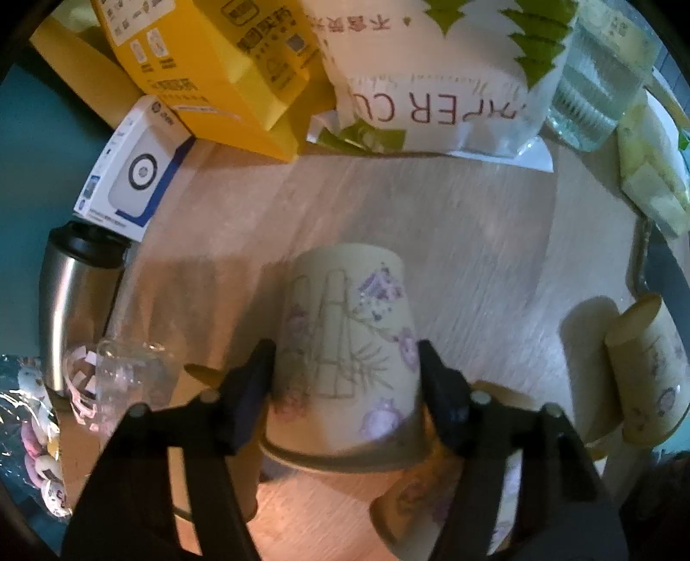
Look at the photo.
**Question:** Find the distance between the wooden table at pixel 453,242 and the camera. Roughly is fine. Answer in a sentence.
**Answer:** It's about 145 mm away.

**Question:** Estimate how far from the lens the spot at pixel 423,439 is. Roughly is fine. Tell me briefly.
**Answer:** 82 mm from the camera.

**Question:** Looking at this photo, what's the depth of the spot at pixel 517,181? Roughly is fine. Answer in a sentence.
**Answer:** Its depth is about 143 mm.

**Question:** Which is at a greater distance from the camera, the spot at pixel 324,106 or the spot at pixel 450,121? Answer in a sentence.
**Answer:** My answer is the spot at pixel 324,106.

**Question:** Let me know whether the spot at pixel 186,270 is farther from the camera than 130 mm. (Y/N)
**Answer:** Y

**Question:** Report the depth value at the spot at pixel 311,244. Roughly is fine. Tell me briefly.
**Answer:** 162 mm.

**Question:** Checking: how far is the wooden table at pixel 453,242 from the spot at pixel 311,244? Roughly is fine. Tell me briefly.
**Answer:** Close to 86 mm.

